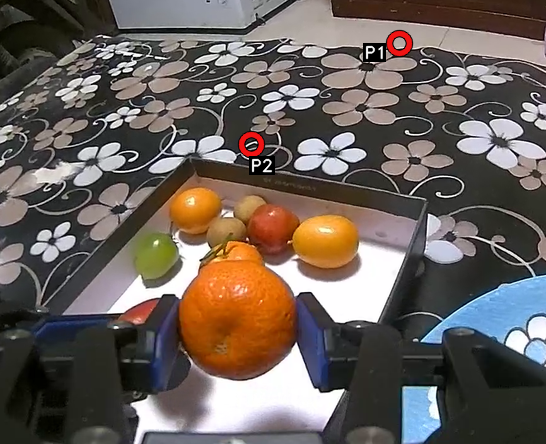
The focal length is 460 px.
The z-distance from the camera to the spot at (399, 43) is 153.7 centimeters.
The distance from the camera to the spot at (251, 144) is 40.4 centimeters.
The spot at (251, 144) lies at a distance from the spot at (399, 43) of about 134.8 centimeters.
